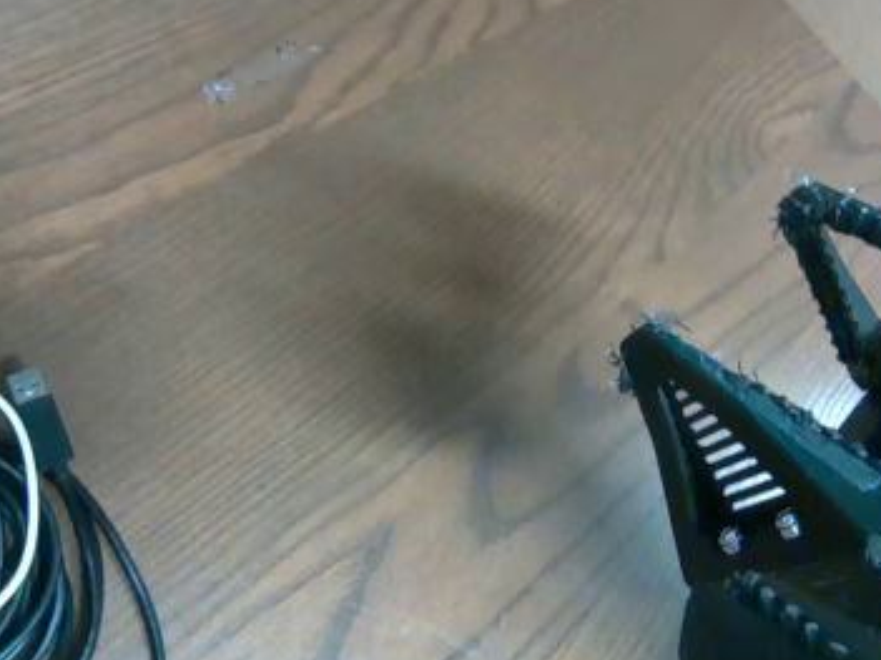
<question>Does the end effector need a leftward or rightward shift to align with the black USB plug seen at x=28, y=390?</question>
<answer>left</answer>
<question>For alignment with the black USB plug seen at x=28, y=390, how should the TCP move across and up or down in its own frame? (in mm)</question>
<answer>left: 112 millimeters, down: 86 millimeters</answer>
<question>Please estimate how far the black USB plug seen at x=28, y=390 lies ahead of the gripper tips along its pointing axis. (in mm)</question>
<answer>201 millimeters</answer>
